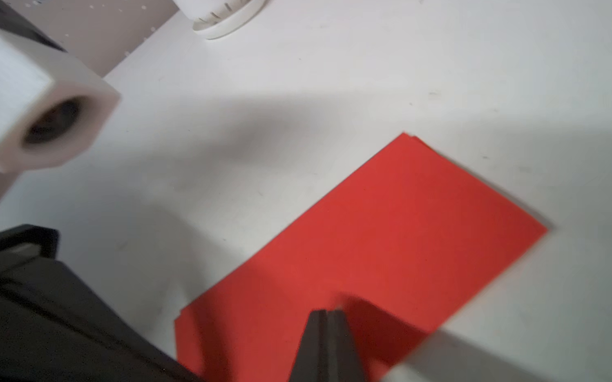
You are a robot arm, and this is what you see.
### What's the camera's distance to pixel [318, 340]? Answer in centimeters. Roughly is fine. Answer in a sentence.
Seen from the camera, pixel [318, 340] lies at a depth of 8 cm.

### How do pixel [192, 149] and pixel [219, 255] compare, which is closer to the camera? Answer in a sentence.
In this photo, of pixel [192, 149] and pixel [219, 255], the one closer to the camera is pixel [219, 255].

### Find the distance between pixel [219, 255] and pixel [192, 149]. Answer in centimeters. Roughly is fine. Answer in a sentence.
The real-world distance between pixel [219, 255] and pixel [192, 149] is approximately 11 cm.

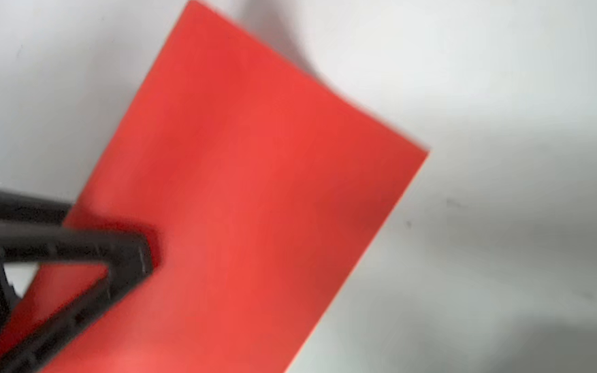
### What's the camera's distance to pixel [408, 270]? Answer in centimeters. Roughly is fine. Answer in a sentence.
Seen from the camera, pixel [408, 270] lies at a depth of 13 cm.

### How do pixel [546, 251] and pixel [339, 91] compare, which is closer to the camera? Answer in a sentence.
In this photo, of pixel [546, 251] and pixel [339, 91], the one closer to the camera is pixel [546, 251].

### Find the distance between pixel [408, 270] and pixel [546, 251]. Answer in centimeters. Roughly is fine. Answer in a sentence.
The real-world distance between pixel [408, 270] and pixel [546, 251] is approximately 3 cm.

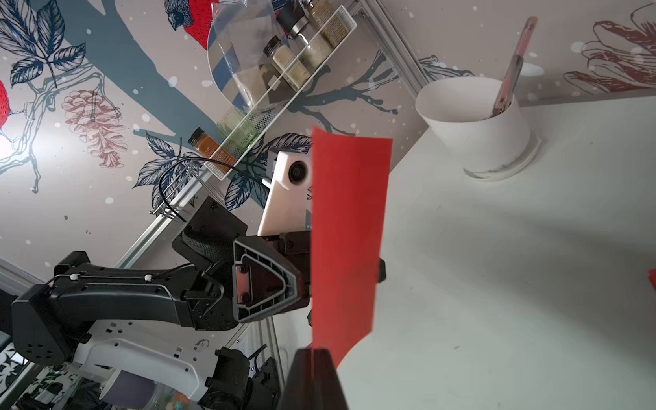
### What's the camera's distance to pixel [155, 255]? Answer in centimeters. Roughly is fine. Answer in a sentence.
Seen from the camera, pixel [155, 255] lies at a depth of 67 cm.

### How do pixel [418, 155] and pixel [568, 135] compare, which is closer to the camera? Answer in a sentence.
In this photo, of pixel [418, 155] and pixel [568, 135], the one closer to the camera is pixel [568, 135].

### Find the distance between pixel [564, 51] and pixel [486, 376]. Answer in centimeters. Roughly is fine. Answer in a sentence.
The real-world distance between pixel [564, 51] and pixel [486, 376] is approximately 51 cm.

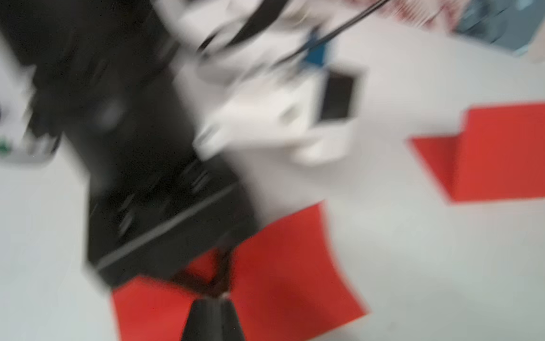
### What's the camera's distance to pixel [89, 19]? Answer in centimeters. Roughly is fine. Answer in a sentence.
Seen from the camera, pixel [89, 19] lies at a depth of 8 cm.

### How do pixel [457, 245] and pixel [400, 126] compare, which is closer to the camera? Answer in a sentence.
In this photo, of pixel [457, 245] and pixel [400, 126], the one closer to the camera is pixel [457, 245].

### Find the distance between pixel [496, 225] and pixel [20, 336]. Answer in centimeters. Roughly is fine. Answer in a sentence.
The real-world distance between pixel [496, 225] and pixel [20, 336] is approximately 33 cm.

